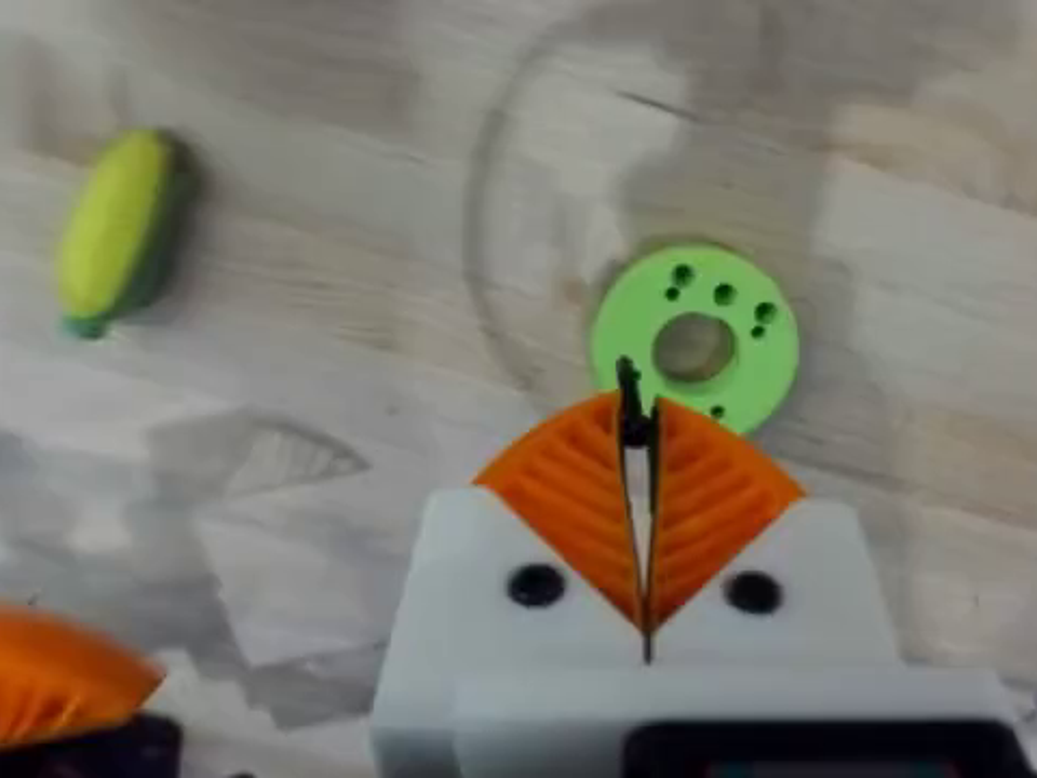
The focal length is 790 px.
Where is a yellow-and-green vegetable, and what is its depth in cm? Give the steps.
Position in the image: (117, 223)
Edge pixels: (88, 337), (160, 129)
Size in pixels = √((160 - 88)² + (337 - 129)²) = 220 px
Real size ≈ 9.3 cm
Distance = focal length × real size / size in pixels = 790 × 9.3 / 220 = 33.4 cm
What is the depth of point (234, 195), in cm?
33.8
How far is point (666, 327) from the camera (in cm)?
35.2
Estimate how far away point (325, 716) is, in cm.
43.2
